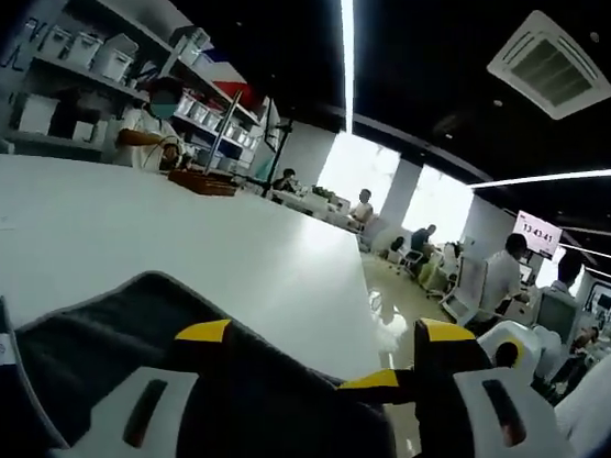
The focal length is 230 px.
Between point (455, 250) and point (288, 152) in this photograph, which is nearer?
point (455, 250)

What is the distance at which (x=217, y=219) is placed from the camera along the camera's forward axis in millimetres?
708

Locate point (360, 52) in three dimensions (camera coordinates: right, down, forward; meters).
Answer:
(0.682, -2.300, 2.313)

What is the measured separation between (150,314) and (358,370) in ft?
0.867

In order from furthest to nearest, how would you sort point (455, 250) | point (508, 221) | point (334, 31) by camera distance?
1. point (508, 221)
2. point (455, 250)
3. point (334, 31)

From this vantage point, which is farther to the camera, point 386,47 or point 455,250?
point 455,250

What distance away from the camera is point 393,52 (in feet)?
6.778

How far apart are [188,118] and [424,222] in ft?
16.776

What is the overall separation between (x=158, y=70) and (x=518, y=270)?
412.1cm

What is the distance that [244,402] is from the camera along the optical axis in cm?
15.9

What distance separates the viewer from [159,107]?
1140 mm

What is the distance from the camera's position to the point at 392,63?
229.7 cm

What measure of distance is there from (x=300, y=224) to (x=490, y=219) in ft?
19.301

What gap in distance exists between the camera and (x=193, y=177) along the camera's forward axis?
3.257ft

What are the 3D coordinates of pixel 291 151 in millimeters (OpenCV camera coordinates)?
(-333, -1797, 5158)

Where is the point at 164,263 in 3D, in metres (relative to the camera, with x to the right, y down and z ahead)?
(-0.235, 0.058, 0.332)

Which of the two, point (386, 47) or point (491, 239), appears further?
point (491, 239)

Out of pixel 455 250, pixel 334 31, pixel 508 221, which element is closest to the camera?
pixel 334 31

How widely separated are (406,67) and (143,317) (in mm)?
3364

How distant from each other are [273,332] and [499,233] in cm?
666.5

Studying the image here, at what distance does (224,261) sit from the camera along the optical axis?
442 millimetres

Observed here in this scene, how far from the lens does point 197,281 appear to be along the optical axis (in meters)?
0.329

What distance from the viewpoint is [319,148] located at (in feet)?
16.779
